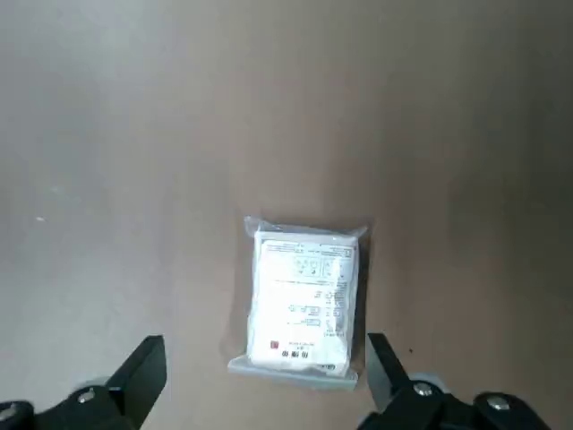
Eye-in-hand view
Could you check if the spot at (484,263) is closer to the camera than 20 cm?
No.

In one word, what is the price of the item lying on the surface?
Unknown

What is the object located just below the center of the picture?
A clear plastic packet with a white label

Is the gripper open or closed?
The gripper is open.

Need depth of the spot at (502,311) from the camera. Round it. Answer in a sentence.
In this image, the depth of the spot at (502,311) is roughly 26 cm.

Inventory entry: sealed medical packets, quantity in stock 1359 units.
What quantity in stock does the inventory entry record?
The inventory entry records a quantity of 1359 units in stock.

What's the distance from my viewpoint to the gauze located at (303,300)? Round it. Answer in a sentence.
The z-distance from the camera to the gauze located at (303,300) is 26 cm.

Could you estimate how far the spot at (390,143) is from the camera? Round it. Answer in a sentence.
The spot at (390,143) has a depth from the camera of 27 cm.

